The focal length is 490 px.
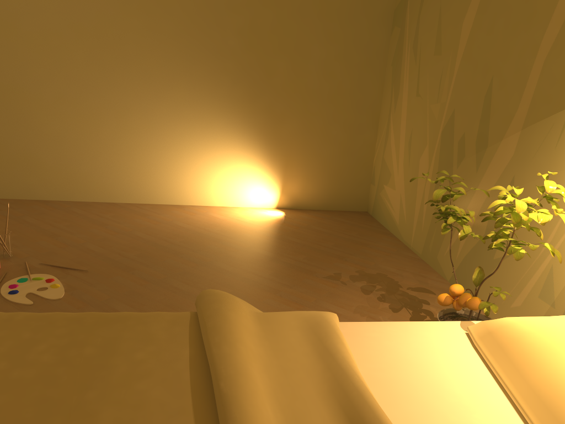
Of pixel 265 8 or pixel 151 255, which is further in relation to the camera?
pixel 265 8

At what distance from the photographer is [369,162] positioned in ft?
14.9

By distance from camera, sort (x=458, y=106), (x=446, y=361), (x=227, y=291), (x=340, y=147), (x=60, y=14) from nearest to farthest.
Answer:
(x=446, y=361) < (x=227, y=291) < (x=458, y=106) < (x=60, y=14) < (x=340, y=147)

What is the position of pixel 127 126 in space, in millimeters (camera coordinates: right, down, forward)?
(-1306, -717, 4114)

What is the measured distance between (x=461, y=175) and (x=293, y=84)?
179cm

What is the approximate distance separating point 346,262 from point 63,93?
264cm

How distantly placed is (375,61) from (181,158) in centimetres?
190

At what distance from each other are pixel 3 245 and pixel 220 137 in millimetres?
1955

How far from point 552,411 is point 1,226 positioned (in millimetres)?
3504

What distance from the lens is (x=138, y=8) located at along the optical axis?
387 cm

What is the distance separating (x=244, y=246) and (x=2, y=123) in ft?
7.39

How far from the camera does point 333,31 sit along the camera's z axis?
4.17 meters

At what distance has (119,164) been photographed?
419 centimetres

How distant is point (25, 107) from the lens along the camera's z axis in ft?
12.9

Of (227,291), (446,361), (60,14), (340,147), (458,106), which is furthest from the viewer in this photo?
(340,147)

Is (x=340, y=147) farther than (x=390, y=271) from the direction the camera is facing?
Yes

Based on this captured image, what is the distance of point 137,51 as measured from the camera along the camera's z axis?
13.0ft

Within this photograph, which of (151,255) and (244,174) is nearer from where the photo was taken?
(151,255)

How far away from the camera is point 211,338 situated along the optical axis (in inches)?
53.6

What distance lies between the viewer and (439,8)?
3414 millimetres

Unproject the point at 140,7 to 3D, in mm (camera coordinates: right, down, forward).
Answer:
(-1121, -1619, 3876)

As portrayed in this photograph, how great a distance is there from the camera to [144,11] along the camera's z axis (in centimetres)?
389

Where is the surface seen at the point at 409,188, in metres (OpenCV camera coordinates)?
(0.98, -0.18, 3.79)
